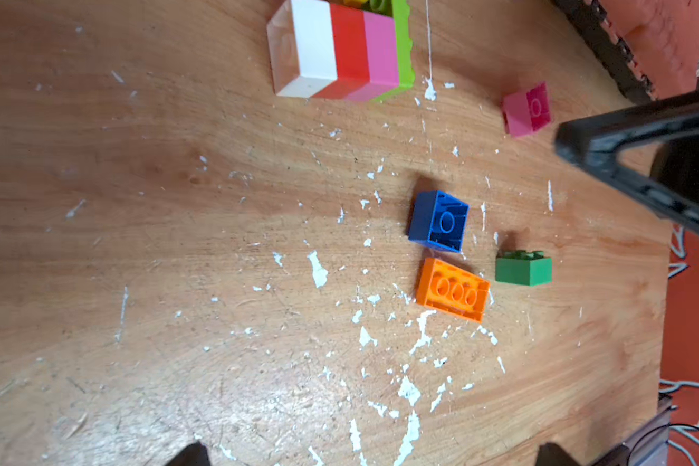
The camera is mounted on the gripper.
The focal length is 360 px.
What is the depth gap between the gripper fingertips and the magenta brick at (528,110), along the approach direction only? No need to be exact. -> 23 centimetres
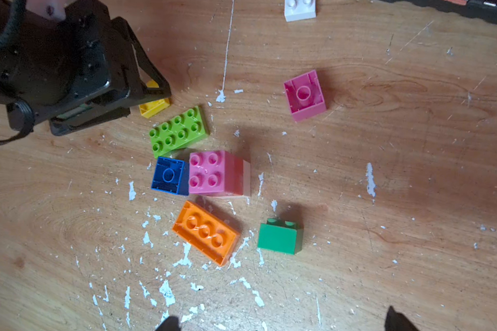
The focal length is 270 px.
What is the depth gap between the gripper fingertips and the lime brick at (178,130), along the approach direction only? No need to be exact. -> 22 centimetres
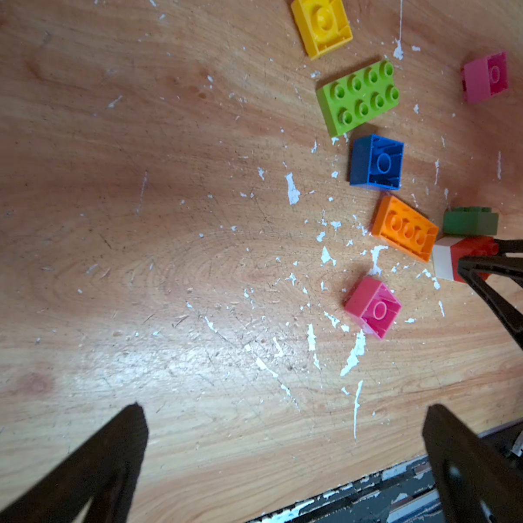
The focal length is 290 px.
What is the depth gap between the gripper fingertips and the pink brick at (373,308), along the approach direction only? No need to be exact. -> 12 centimetres
